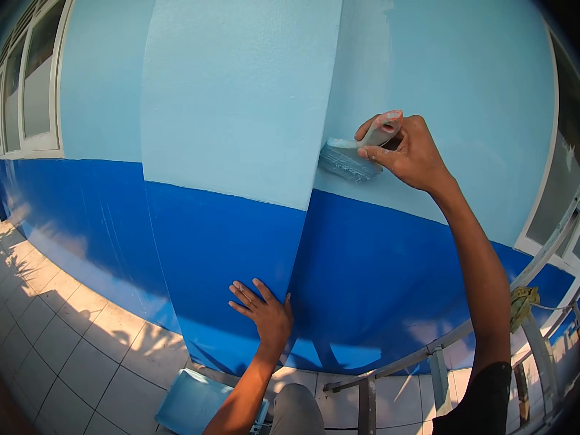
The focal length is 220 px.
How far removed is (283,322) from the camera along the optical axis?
45.5cm

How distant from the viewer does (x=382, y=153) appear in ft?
0.84

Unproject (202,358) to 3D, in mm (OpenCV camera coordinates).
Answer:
(-352, 585, 733)

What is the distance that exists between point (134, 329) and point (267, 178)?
3.450 ft

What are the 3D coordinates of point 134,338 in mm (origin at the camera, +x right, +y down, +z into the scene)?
(-735, 578, 757)

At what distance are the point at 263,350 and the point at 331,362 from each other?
562 millimetres

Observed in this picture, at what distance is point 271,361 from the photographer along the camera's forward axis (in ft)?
1.30

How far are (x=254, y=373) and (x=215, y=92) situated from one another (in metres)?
0.52

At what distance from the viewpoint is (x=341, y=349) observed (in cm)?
76.8

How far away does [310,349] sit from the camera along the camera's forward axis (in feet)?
2.48

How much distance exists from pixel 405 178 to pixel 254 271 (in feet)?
1.07

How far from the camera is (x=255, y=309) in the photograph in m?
0.47

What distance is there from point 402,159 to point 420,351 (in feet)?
1.95

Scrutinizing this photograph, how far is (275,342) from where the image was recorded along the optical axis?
1.423ft

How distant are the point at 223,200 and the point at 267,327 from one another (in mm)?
294

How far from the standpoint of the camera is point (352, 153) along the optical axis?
1.039ft

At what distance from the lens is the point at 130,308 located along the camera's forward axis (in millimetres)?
853

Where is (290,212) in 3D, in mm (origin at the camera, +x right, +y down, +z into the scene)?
(2, -9, 365)
